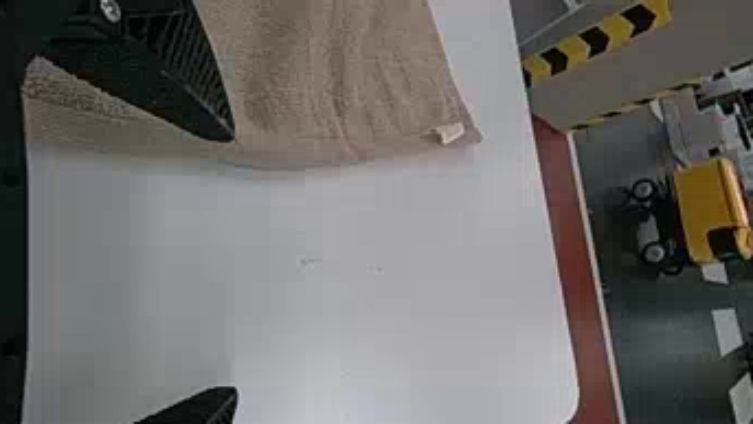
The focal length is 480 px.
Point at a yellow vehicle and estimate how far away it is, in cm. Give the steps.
Position in the image: (707, 190)
Opposite edges: (704, 163), (724, 260)
Size in the image = √((724 − 704)² + (260 − 163)²) = 99 px
Actual size ≈ 74.1 cm
Depth = focal length × actual size / size in the image = 480 × 74.1 / 99 = 359.3 cm
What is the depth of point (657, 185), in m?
3.851
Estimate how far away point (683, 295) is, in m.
4.733
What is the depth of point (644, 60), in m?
2.259
